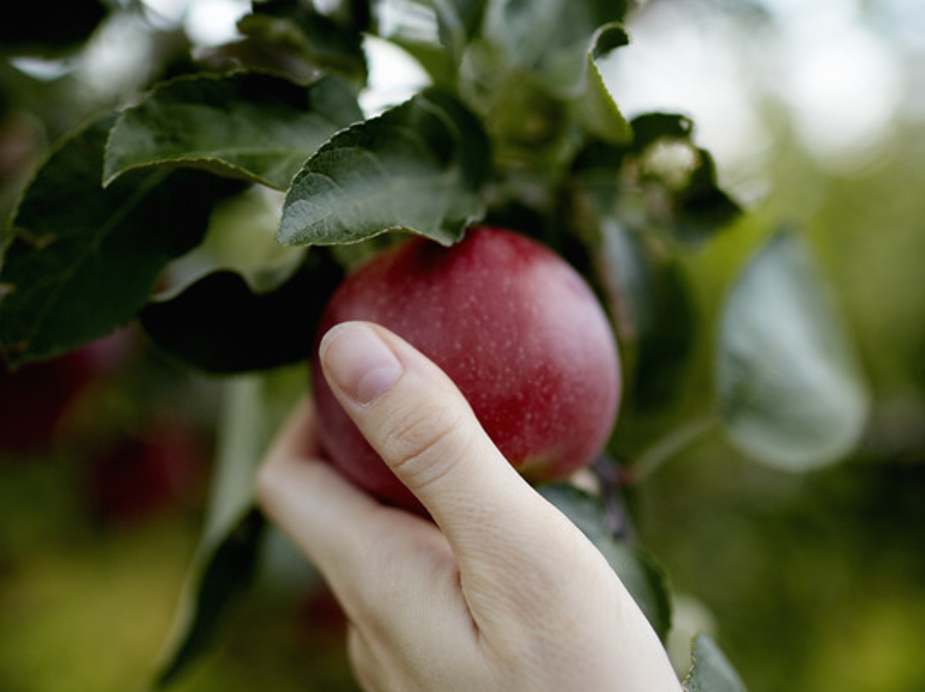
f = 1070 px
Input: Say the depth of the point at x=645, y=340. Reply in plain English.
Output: The camera is 29.5cm from the point at x=645, y=340.
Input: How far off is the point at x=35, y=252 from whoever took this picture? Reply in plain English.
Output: About 20.9cm from the camera.
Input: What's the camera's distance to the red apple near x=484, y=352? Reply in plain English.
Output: Maybe 21.2cm.
